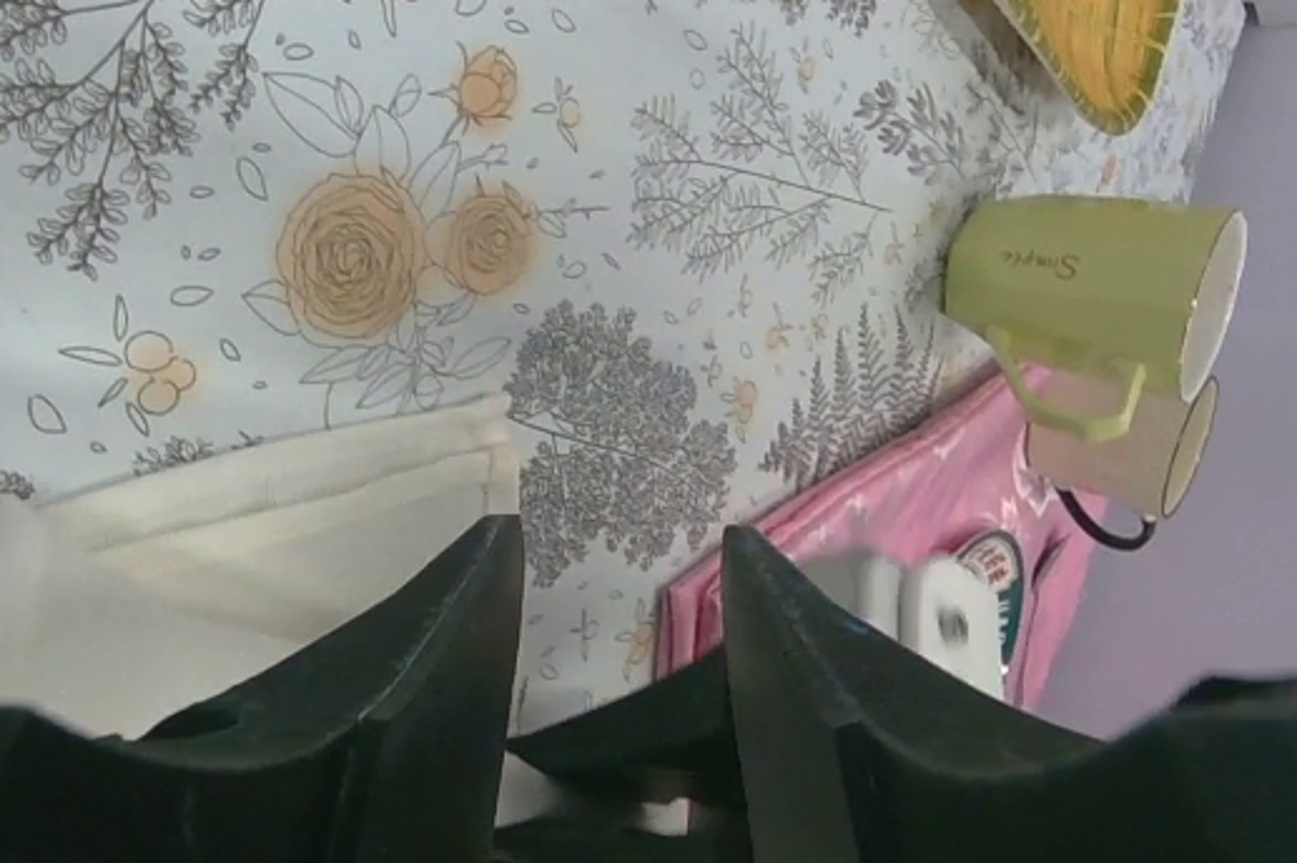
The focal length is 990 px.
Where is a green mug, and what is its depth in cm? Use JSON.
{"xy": [1102, 287], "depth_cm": 40.7}
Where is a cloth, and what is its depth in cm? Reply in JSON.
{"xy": [957, 477], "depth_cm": 50.2}
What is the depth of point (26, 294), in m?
0.180
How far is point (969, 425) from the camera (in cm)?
48.6
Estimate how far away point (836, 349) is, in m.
0.412
